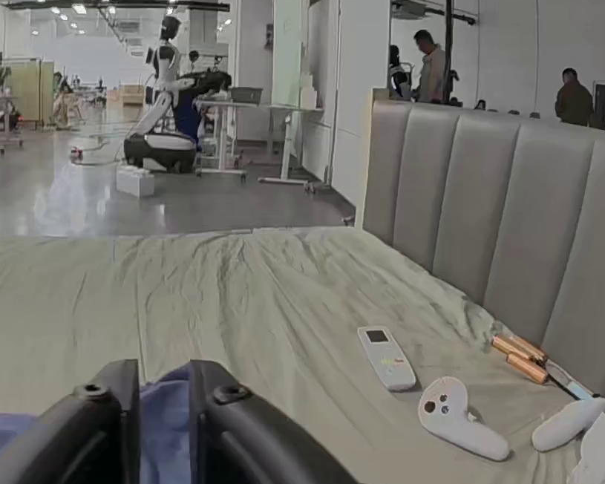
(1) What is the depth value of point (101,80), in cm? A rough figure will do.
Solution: 597 centimetres
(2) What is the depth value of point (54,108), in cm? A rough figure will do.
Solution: 557 centimetres
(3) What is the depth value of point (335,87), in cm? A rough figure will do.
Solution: 340 centimetres
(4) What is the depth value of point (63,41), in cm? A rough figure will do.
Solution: 559 centimetres
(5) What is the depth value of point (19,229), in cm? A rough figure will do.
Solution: 217 centimetres
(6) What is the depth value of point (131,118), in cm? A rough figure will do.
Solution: 609 centimetres
